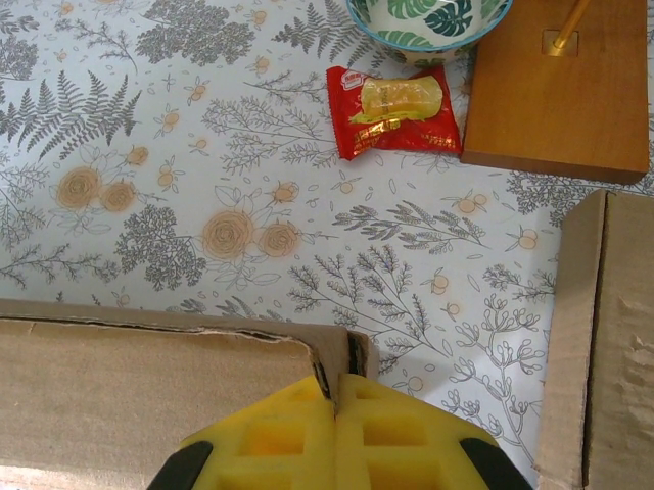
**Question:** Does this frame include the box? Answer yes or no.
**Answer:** Yes

